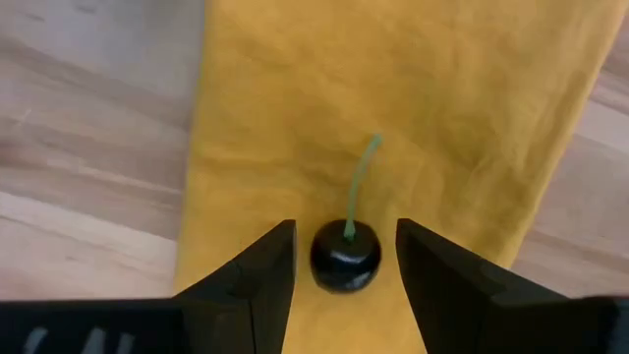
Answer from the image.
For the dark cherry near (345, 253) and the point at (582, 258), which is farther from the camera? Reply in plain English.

The point at (582, 258) is the more distant one.

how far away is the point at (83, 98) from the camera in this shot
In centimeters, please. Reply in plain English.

10.8 cm, roughly.

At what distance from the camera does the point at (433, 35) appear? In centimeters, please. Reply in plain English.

The camera is 9.8 cm from the point at (433, 35).

